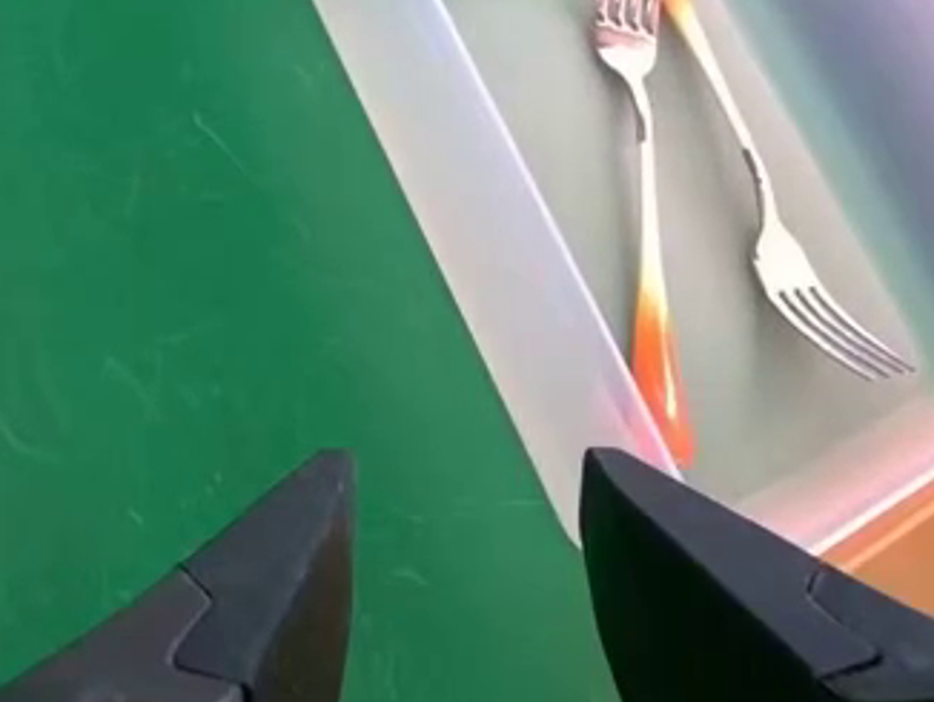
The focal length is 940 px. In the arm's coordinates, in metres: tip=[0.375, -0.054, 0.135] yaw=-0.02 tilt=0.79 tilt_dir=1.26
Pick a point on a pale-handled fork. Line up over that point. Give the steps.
Pale-handled fork: pixel (626, 24)
Spot straight below the gripper: (286, 616)
Gap right in the image: about 0.113 m
Gap up in the image: about 0.211 m
Image right, in the arm's axes = (cos(yaw), sin(yaw)) = (cos(-0.02), sin(-0.02)) = (1.000, -0.020)
Image up, in the arm's axes = (-sin(yaw), cos(yaw)) = (0.020, 1.000)
Move = gap right * image right + gap up * image up = 0.113 * (1.000, -0.020) + 0.211 * (0.020, 1.000) = (0.117, 0.209) m
Goal = tip + move = (0.375, -0.054) + (0.117, 0.209) = (0.492, 0.155) m
Length of the move = sqrt(0.117^2 + 0.209^2) = 0.240 m
Lined up before the move (within 0.02 m)? 0.240 >= 0.02, so no
